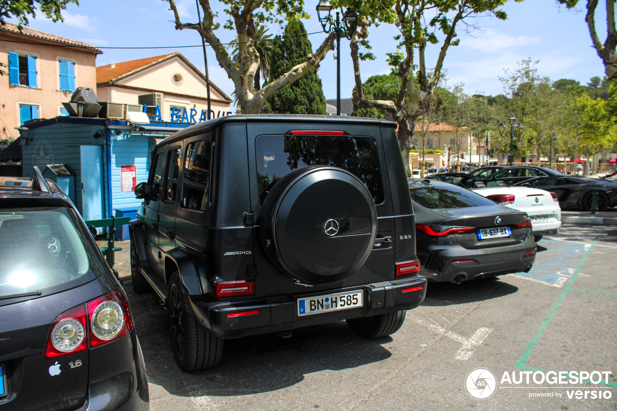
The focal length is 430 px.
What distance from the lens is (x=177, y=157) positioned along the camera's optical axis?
164 inches

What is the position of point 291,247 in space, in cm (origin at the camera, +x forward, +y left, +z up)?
(297, 12, -29)

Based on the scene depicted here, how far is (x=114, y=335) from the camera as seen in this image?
2125 millimetres

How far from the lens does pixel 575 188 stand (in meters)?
14.6

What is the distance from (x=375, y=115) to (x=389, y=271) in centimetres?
5299

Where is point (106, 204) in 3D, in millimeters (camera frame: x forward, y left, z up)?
(10305, 4830, 35)

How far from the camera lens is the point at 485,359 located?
374cm

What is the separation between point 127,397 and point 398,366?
7.45 feet

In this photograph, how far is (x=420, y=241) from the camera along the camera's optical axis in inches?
207

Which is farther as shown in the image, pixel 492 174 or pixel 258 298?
pixel 492 174

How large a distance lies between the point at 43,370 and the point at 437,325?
3758 millimetres

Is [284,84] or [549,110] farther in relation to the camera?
[549,110]

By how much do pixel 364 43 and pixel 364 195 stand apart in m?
15.0

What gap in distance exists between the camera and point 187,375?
3.51 meters

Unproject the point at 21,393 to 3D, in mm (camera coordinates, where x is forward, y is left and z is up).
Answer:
(1851, 1232, -806)

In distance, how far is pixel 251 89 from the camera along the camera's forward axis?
14266 millimetres

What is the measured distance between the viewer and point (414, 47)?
1623 centimetres

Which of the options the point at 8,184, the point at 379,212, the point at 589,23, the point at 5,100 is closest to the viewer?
the point at 8,184

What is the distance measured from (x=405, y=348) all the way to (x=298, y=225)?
1.86 meters

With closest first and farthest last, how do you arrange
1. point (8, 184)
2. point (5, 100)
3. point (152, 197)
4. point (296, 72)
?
point (8, 184) < point (152, 197) < point (296, 72) < point (5, 100)

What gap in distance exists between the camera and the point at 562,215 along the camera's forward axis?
44.1 feet

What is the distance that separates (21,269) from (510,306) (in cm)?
498
